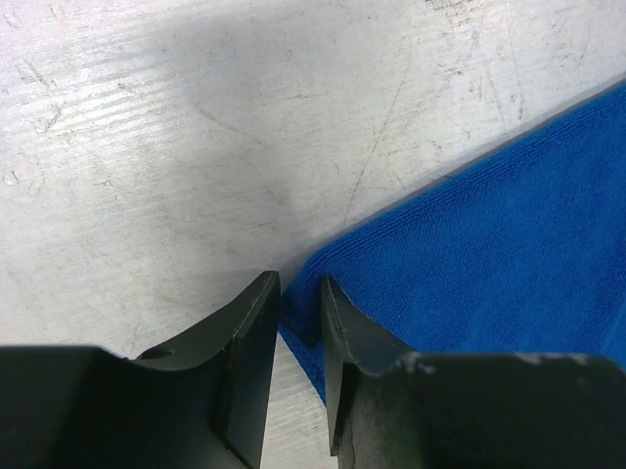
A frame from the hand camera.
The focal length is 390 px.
Given the gripper's current pointing direction, how far ahead of the fingertips is the blue towel seen at (503,259)? I need it in centimeters. Number only. Answer: 2.0
The blue towel seen at (503,259) sideways from the fingers: how far? I need it in centimeters. Number only. Positive means right. Answer: +9.0
